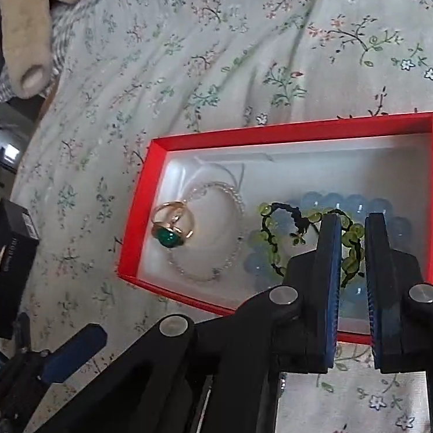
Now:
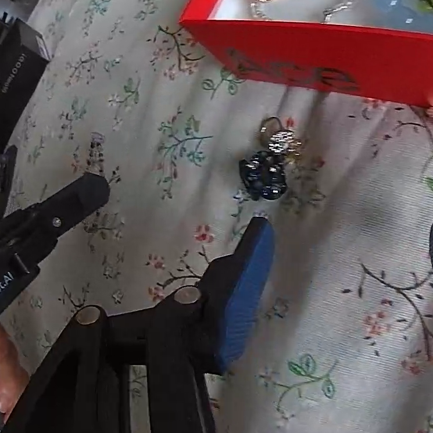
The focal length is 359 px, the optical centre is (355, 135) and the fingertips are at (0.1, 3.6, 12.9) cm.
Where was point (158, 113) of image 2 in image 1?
[131, 316]
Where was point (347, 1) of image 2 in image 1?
[228, 260]
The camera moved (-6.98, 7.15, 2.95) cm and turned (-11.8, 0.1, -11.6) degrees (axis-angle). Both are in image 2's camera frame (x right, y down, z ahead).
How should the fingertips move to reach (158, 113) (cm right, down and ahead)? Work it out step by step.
In image 1: (131, 316)
Lens distortion: too large to triangulate
Depth by eye ≈ 20.5 cm
Right of the camera ≈ -12.6 cm
Down from the camera ≈ -1.4 cm
From the fingertips = (right, down, depth) - fingertips = (-12.6, -1.4, 20.5) - (0.1, 3.6, 12.9) = (-12.7, -5.0, 7.6) cm
Would the fingertips close on that exact spot? no
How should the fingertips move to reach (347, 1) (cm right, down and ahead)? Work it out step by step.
In image 1: (228, 260)
Lens distortion: too large to triangulate
Depth by eye ≈ 14.7 cm
Right of the camera ≈ -0.3 cm
Down from the camera ≈ -5.8 cm
From the fingertips = (right, down, depth) - fingertips = (-0.3, -5.8, 14.7) - (0.1, 3.6, 12.9) = (-0.4, -9.4, 1.8) cm
Would the fingertips close on that exact spot? no
